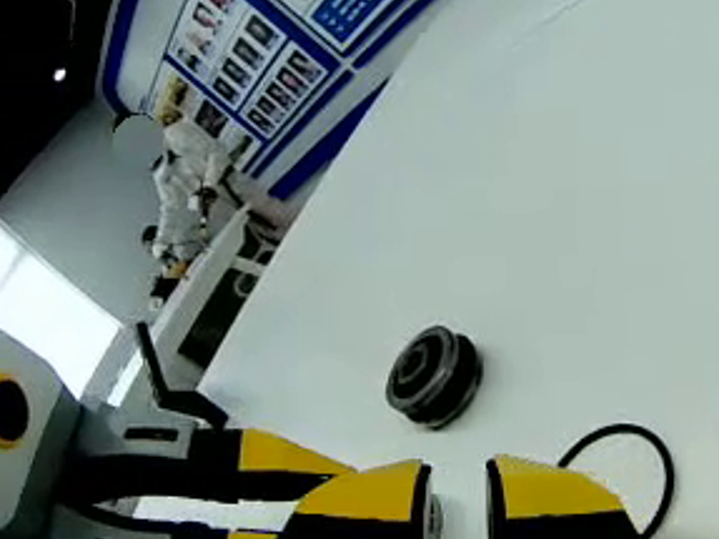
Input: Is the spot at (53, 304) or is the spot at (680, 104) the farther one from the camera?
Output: The spot at (53, 304), by depth.
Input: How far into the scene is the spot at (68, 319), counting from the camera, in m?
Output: Looks like 3.74 m.
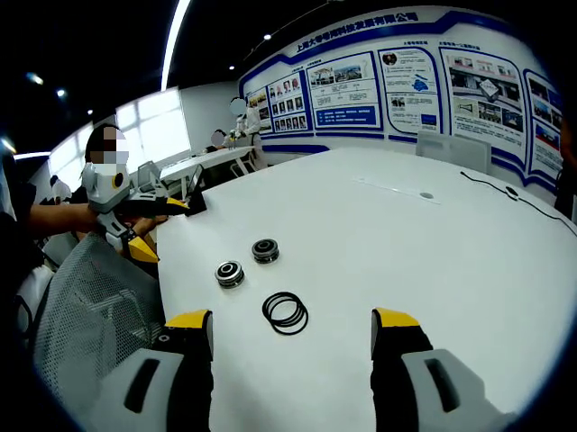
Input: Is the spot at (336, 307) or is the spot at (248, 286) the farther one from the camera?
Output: The spot at (248, 286), by depth.
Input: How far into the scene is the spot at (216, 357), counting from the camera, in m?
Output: Looks like 0.15 m.
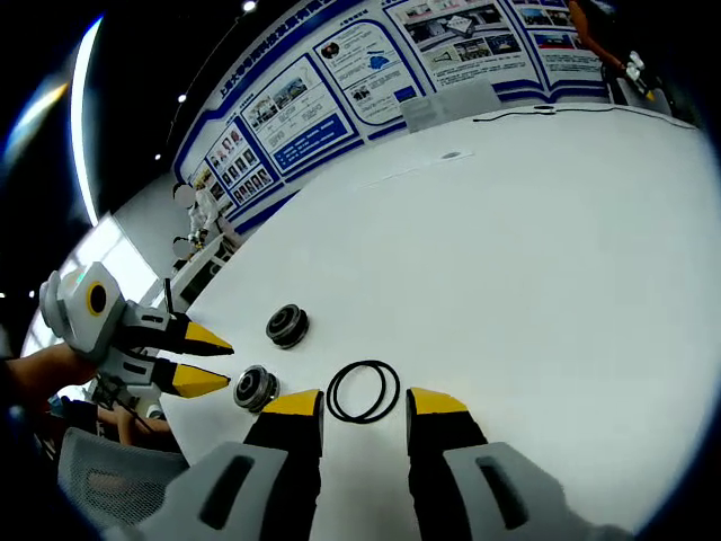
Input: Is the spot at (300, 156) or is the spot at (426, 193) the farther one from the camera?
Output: The spot at (300, 156), by depth.
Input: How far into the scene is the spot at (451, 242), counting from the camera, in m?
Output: Looks like 0.21 m.
